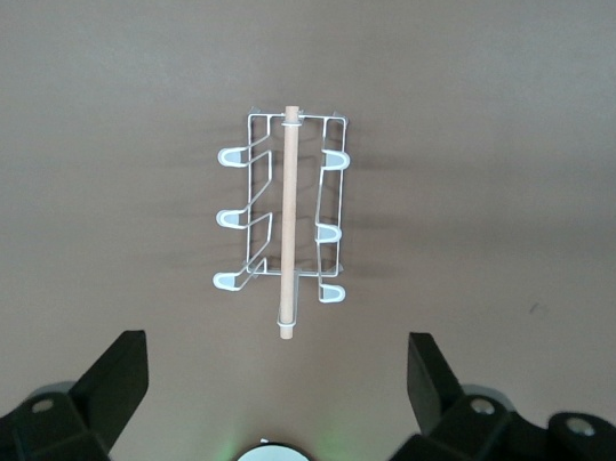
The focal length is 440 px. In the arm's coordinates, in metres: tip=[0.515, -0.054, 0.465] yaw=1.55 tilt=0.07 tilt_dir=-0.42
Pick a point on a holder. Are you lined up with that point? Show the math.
Holder: pixel (288, 212)
Going straight down, the gripper lands at: (307, 185)
Error right in the image: about -0.016 m
Error up in the image: about -0.004 m
Image right, in the arm's axes = (cos(yaw), sin(yaw)) = (cos(1.55), sin(1.55)) = (0.021, 1.000)
Image up, in the arm's axes = (-sin(yaw), cos(yaw)) = (-1.000, 0.021)
Move = error right * image right + error up * image up = -0.016 * (0.021, 1.000) + (-0.004) * (-1.000, 0.021) = (0.004, -0.016) m
Goal = tip + move = (0.515, -0.054) + (0.004, -0.016) = (0.519, -0.070) m
Distance to move = sqrt(0.004^2 + (-0.016)^2) = 0.016 m
Lined up (within 0.02 m)? 0.016 < 0.02, so yes
